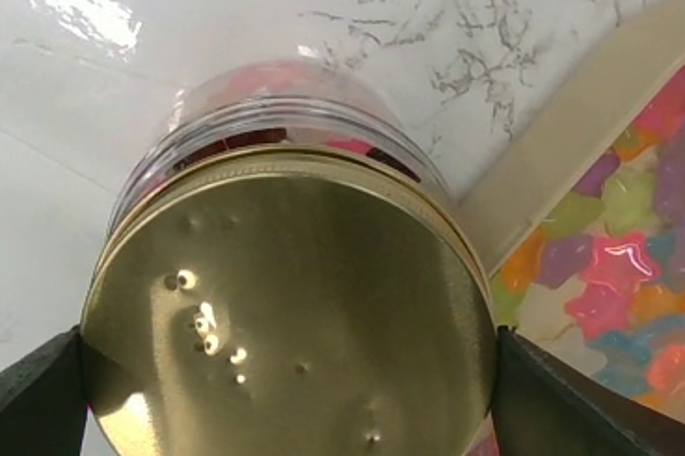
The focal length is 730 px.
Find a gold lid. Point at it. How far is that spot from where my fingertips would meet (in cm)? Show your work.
Where the fingertips would meet: pixel (290, 355), depth ~ 14.9 cm
Gold lid: pixel (289, 324), depth ~ 13.3 cm
Ahead = object depth - fingertip depth = 13.3 - 14.9 = -1.6 cm
Right of the fingertips ~ 0.0 cm
Down from the fingertips ~ -0.8 cm
Total distance = sqrt(ahead**2 + right**2 + down**2) = sqrt((-1.6)**2 + 0.0**2 + (-0.8)**2) = 1.8 cm
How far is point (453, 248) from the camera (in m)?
0.129
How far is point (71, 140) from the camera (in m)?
0.207
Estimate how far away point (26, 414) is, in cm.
11.3
